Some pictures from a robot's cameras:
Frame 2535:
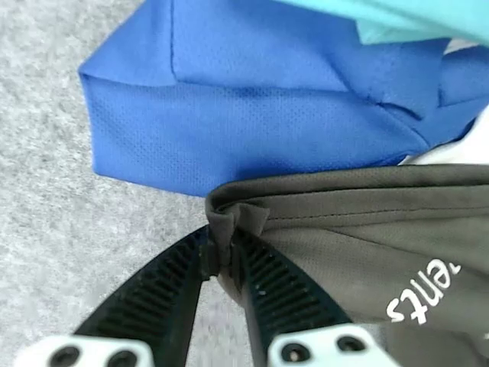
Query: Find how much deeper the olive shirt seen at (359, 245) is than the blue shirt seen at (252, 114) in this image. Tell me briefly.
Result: Around 2.1 cm, I think.
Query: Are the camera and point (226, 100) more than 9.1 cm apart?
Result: Yes
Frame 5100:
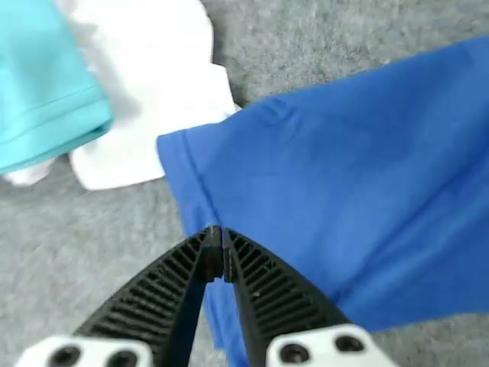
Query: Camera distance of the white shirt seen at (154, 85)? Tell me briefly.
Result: 20.2 cm from the camera.
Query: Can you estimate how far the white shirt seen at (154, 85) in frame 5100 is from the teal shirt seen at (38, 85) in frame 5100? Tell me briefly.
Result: About 6.2 cm.
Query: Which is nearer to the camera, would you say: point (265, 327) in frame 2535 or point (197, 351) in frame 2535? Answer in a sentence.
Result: Point (265, 327) in frame 2535 is closer.
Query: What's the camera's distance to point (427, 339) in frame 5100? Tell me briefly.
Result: 20.4 cm or so.
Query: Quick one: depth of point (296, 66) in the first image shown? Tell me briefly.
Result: 11.0 cm from the camera.
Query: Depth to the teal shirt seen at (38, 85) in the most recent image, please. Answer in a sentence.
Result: It's roughly 15.8 cm from the lens.
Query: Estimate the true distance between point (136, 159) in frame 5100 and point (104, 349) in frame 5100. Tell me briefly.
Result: Straight line: 14.9 cm.
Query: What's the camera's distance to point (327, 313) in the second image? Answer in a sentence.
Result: Point (327, 313) in the second image sits about 8.5 cm away.
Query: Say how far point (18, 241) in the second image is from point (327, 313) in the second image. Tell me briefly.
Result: About 21.6 cm, straight-line.
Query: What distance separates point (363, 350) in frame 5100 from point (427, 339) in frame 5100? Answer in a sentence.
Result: My estimate is 16.8 cm.
